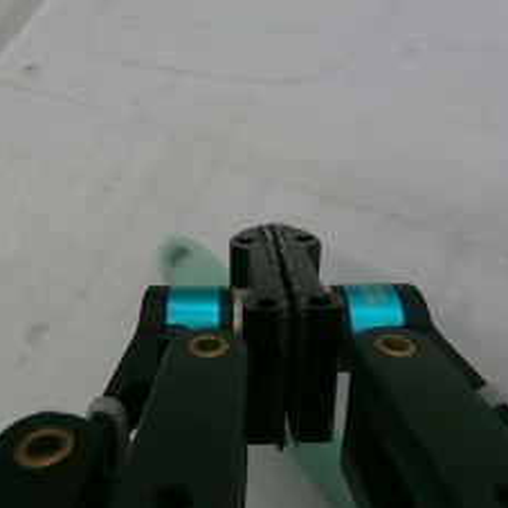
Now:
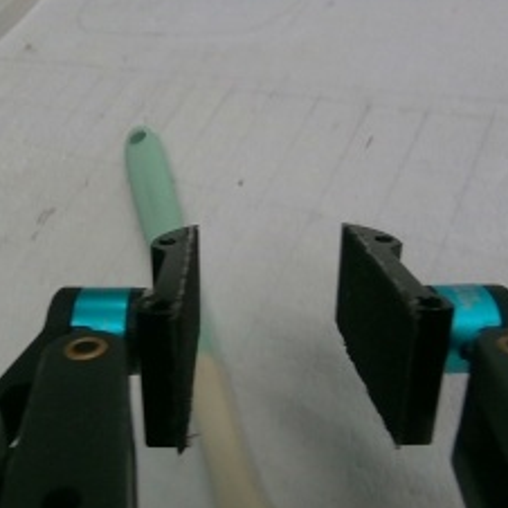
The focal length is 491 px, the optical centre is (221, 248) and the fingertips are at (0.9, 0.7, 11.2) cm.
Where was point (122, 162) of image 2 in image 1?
[130, 273]
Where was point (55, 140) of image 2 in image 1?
[52, 217]
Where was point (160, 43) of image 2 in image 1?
[182, 87]
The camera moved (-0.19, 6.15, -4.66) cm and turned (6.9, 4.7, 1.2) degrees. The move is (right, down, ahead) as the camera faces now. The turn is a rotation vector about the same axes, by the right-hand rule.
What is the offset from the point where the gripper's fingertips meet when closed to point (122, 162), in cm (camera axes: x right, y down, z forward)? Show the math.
In image 1: (130, 273)
Lens distortion: small
Corrected for the turn = (130, 273) rotated by (-6.9, -4.7, -1.2) degrees = (87, 336)
Shift in y = 336 - 162 = 174 px
Pixels from centre = 336 - 248 = 88 px
Depth = (focal length * move down - pixels from centre * move ahead) / shift = (491 * 6.15 - 88 * (-4.66)) / 174 = (3019.65 - (-410.08)) / 174 = 3429.73 / 174 = 19.7 cm
Right of the camera = (x - centre x) * depth / focal length = (122 - 221) * 19.7 / 491 = -4.0 cm
Down from the camera = (y - centre y) * depth / focal length = (162 - 248) * 19.7 / 491 = -3.5 cm
From the fingertips = (right, down, depth) - fingertips = (-4.0, -3.5, 19.7) - (0.9, 0.7, 11.2) = (-4.9, -4.2, 8.5) cm
Would closing now pinch that exact spot? no
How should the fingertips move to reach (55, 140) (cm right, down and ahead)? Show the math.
In image 1: (52, 217)
Lens distortion: small
Corrected for the turn = (52, 217) rotated by (-6.9, -4.7, -1.2) degrees = (5, 280)
Shift in y = 280 - 140 = 140 px
Pixels from centre = 280 - 248 = 32 px
Depth = (focal length * move down - pixels from centre * move ahead) / shift = (491 * 6.15 - 32 * (-4.66)) / 140 = (3019.65 - (-149.12)) / 140 = 3168.77 / 140 = 22.6 cm
Right of the camera = (x - centre x) * depth / focal length = (55 - 221) * 22.6 / 491 = -7.6 cm
Down from the camera = (y - centre y) * depth / focal length = (140 - 248) * 22.6 / 491 = -5.0 cm
From the fingertips = (right, down, depth) - fingertips = (-7.6, -5.0, 22.6) - (0.9, 0.7, 11.2) = (-8.5, -5.7, 11.4) cm
Would closing now pinch that exact spot? no
